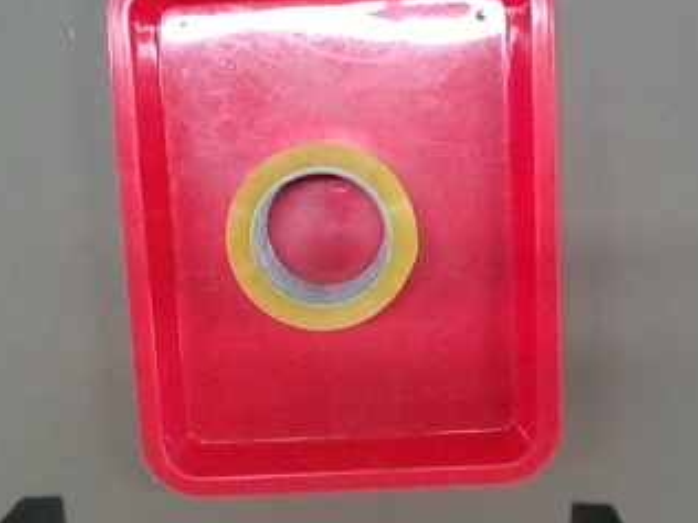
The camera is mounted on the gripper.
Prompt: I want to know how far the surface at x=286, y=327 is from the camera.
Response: approx. 564 mm

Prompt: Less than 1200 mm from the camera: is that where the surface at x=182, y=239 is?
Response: yes

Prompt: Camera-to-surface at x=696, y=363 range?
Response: approx. 557 mm

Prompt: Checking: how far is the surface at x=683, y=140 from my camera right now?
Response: approx. 532 mm

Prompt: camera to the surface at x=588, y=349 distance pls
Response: approx. 558 mm

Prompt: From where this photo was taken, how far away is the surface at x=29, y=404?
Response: approx. 579 mm

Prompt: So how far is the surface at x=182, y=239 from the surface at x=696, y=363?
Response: approx. 346 mm

